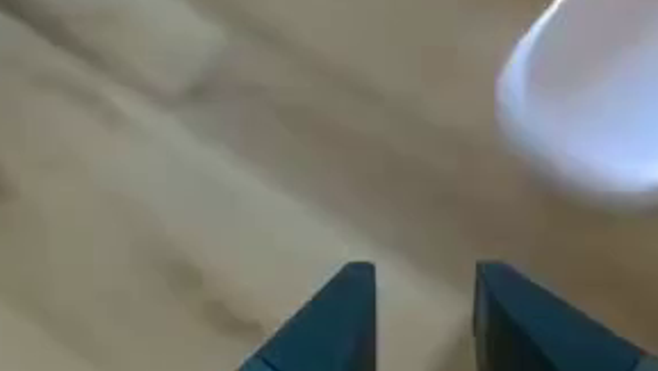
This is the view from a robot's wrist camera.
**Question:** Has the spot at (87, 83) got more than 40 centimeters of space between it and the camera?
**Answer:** nope

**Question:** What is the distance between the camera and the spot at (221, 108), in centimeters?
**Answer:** 30.0

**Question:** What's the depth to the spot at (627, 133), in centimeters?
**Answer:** 26.2

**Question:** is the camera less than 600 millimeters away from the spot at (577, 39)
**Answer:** yep

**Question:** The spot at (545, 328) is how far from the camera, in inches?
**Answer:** 3.2

